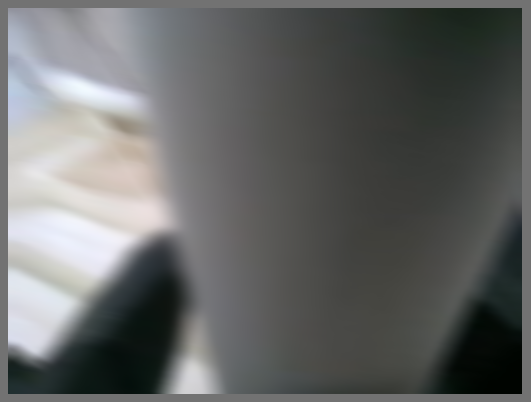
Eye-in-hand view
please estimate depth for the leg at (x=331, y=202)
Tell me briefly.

About 48 millimetres.

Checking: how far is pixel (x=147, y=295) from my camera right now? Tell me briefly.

Estimated at 61 millimetres.

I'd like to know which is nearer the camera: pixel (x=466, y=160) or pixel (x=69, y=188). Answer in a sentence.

The closer one is pixel (x=466, y=160).

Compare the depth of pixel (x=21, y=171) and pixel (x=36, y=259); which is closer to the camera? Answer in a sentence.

The closer one is pixel (x=36, y=259).

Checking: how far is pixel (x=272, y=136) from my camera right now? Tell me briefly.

45 millimetres or so.

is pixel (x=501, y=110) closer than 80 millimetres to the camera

Yep.

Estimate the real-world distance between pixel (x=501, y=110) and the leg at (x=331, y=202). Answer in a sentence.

I'd say 25 millimetres.

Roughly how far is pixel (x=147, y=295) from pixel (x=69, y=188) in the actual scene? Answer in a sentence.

It comes to 245 millimetres.

